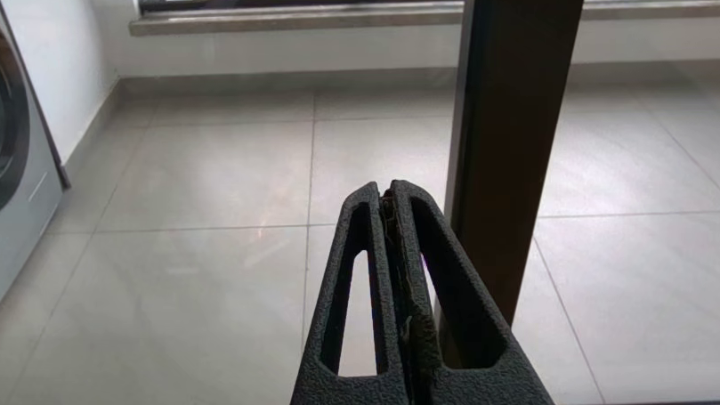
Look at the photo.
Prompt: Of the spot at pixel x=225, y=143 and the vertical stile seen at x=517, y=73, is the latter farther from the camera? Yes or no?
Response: No.

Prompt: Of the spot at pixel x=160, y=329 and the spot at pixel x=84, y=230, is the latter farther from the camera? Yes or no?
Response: Yes.

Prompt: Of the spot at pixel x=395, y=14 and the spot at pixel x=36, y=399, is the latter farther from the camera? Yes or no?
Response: No.

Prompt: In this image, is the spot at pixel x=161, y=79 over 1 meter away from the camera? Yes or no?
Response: Yes.

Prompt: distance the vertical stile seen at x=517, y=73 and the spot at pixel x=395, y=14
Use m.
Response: 1.56

